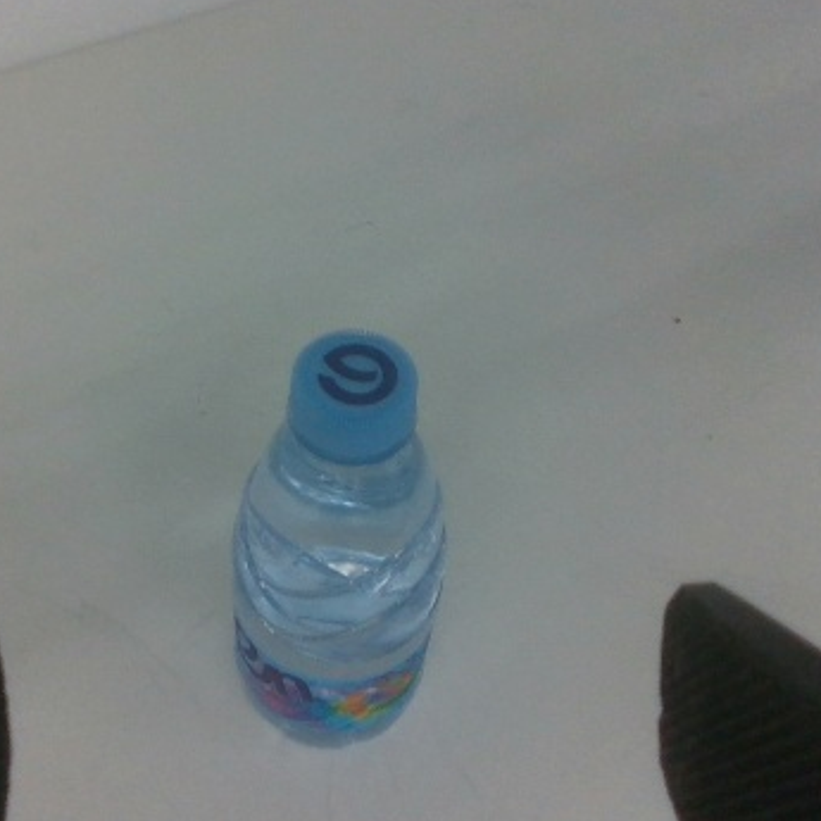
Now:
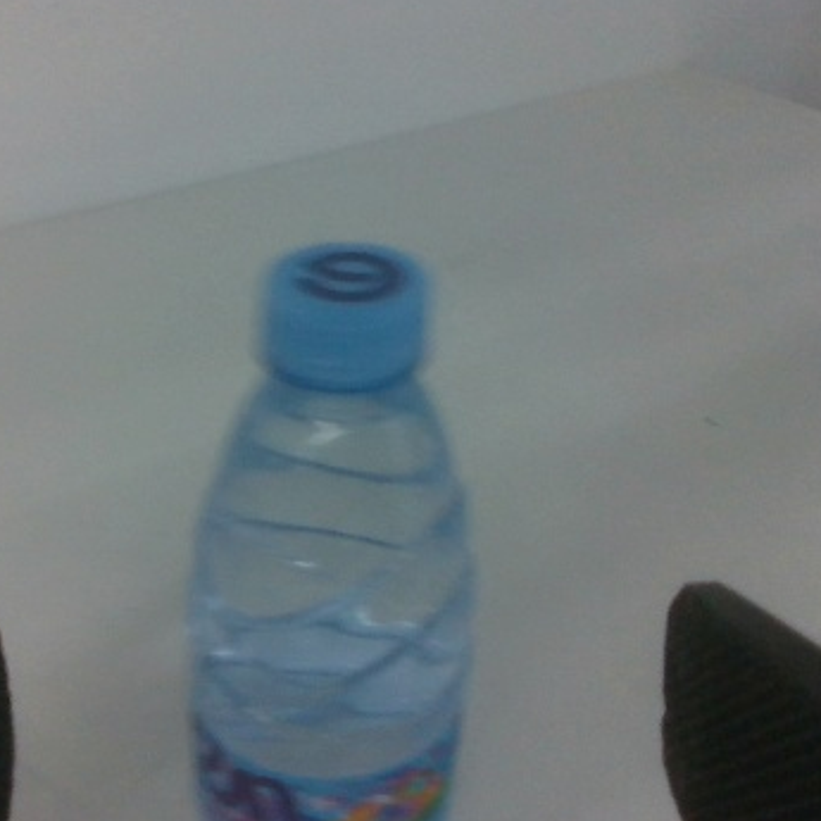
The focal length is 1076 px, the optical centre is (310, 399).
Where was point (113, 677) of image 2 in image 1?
[164, 544]
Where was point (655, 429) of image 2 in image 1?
[624, 318]
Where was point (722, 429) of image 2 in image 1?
[682, 320]
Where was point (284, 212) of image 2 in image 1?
[303, 52]
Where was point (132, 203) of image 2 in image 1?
[155, 35]
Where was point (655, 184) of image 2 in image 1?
[665, 25]
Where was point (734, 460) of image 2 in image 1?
[687, 352]
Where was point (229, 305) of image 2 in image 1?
[251, 167]
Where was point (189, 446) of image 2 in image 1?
[218, 325]
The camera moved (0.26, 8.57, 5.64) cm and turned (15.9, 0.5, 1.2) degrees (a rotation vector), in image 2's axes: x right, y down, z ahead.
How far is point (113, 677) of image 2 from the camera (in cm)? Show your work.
Same point in image 1: (164, 544)
Lens distortion: small
Without the rotation = (164, 544) rotated by (-15.9, -0.5, -1.2) degrees = (149, 872)
Shift in y = 872 - 677 = 195 px
Pixels from centre = 872 - 399 = 473 px
Depth = (focal length * move down - pixels from centre * move ahead) / shift = (1076 * 8.57 - 473 * 5.64) / 195 = (9221.32 - 2667.72) / 195 = 6553.6 / 195 = 33.6 cm
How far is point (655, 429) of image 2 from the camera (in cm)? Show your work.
Same point in image 1: (624, 318)
Lens distortion: small
Without the rotation = (624, 318) rotated by (-15.9, -0.5, -1.2) degrees = (620, 613)
Shift in y = 613 - 429 = 184 px
Pixels from centre = 613 - 399 = 214 px
Depth = (focal length * move down - pixels from centre * move ahead) / shift = (1076 * 8.57 - 214 * 5.64) / 184 = (9221.32 - 1206.96) / 184 = 8014.36 / 184 = 43.6 cm
